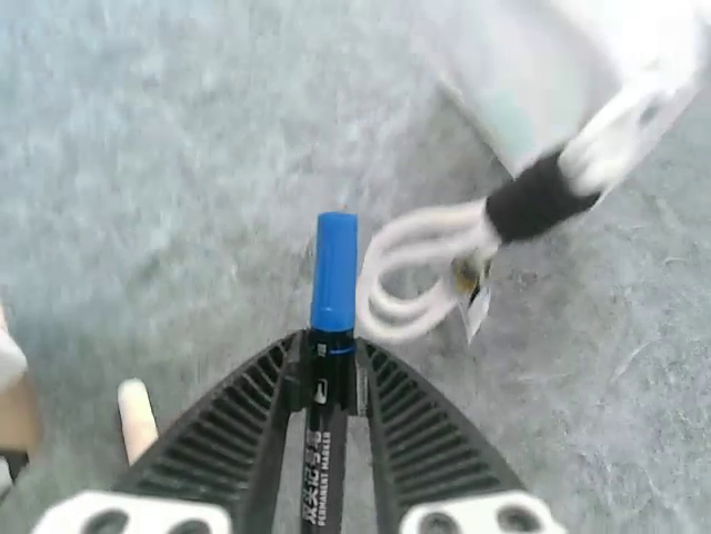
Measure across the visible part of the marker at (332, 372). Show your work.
Physical span ≈ 1.0 cm
Edge pixels: (312, 372), (353, 374)
Apparent span = √((353 - 312)² + (374 - 372)²) = 41 px
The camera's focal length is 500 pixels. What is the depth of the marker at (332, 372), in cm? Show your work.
Distance from the camera = focal length × physical span / apparent span = 500 × 1.0 / 41 = 12.2 cm
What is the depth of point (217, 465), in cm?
8.6
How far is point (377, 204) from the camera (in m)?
0.276
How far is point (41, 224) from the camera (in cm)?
23.8
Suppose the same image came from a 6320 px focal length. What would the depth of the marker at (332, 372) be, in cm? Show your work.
Distance from the camera = focal length × physical span / apparent span = 6320 × 1.0 / 41 = 154.1 cm
